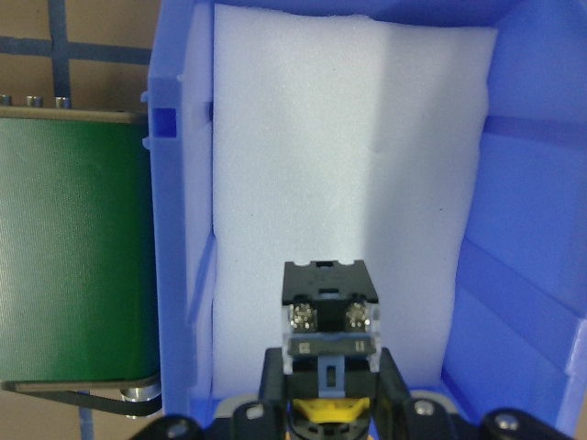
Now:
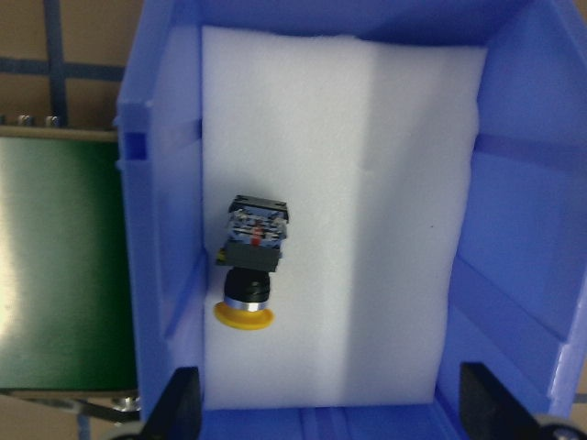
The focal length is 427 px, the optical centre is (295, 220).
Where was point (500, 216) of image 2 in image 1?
[512, 197]
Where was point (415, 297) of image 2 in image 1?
[423, 280]
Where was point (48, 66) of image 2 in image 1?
[50, 46]
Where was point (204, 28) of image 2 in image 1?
[217, 7]
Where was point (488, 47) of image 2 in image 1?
[498, 28]
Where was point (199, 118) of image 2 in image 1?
[211, 100]
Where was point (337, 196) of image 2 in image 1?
[349, 180]
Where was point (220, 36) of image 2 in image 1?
[233, 15]
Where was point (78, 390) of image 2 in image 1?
[86, 381]
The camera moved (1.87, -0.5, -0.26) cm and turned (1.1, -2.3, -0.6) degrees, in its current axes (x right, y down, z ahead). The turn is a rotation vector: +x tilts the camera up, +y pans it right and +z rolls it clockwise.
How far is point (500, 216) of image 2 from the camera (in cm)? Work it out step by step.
Match in image 1: (512, 197)
Lens distortion: small
Corrected for the turn = (512, 197) rotated by (-1.1, 2.3, 0.6) degrees = (534, 207)
Disparity in x = 534 - 500 = 34 px
Pixels from centre = 534 - 295 = 239 px
Depth = (focal length * move right - pixels from centre * move ahead) / disparity = (427 * 1.87 - 239 * (-0.26)) / 34 = (798.49 - (-62.14)) / 34 = 860.63 / 34 = 25.3 cm
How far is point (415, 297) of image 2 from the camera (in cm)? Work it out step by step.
Match in image 1: (423, 280)
Lens distortion: small
Corrected for the turn = (423, 280) rotated by (-1.1, 2.3, 0.6) degrees = (442, 291)
Disparity in x = 442 - 415 = 27 px
Pixels from centre = 442 - 295 = 147 px
Depth = (focal length * move right - pixels from centre * move ahead) / disparity = (427 * 1.87 - 147 * (-0.26)) / 27 = (798.49 - (-38.22)) / 27 = 836.71 / 27 = 31.0 cm
